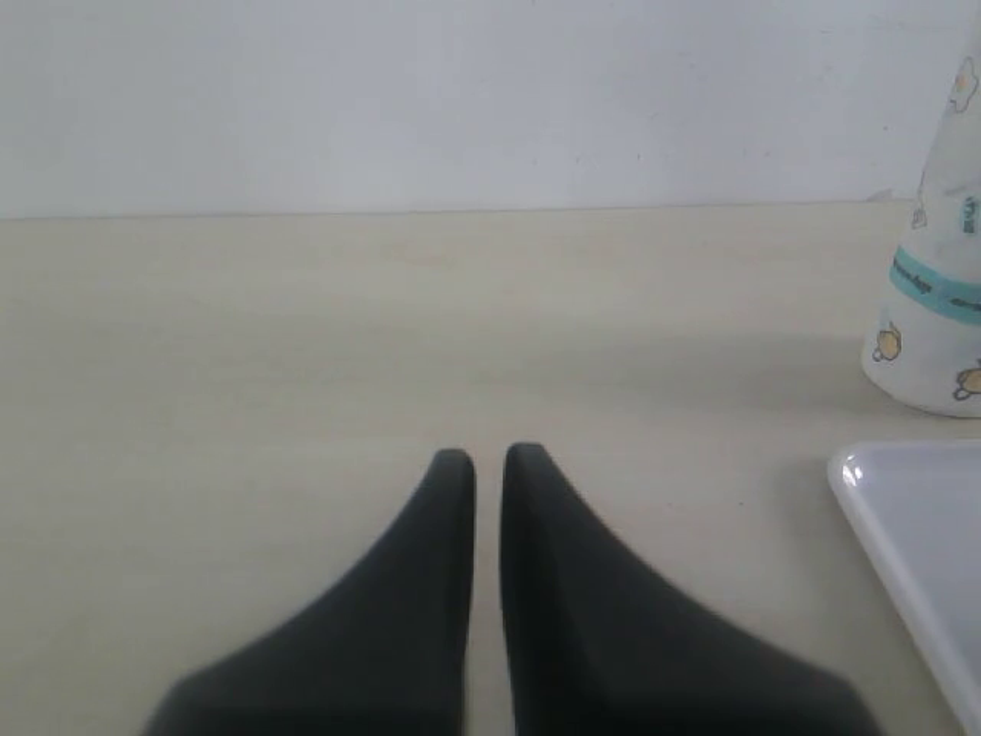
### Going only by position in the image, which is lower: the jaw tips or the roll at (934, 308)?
the jaw tips

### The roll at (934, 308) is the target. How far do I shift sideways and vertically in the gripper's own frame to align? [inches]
right by 9.2 inches, down by 2.2 inches

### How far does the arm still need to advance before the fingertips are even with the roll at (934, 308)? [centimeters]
28.0 centimeters

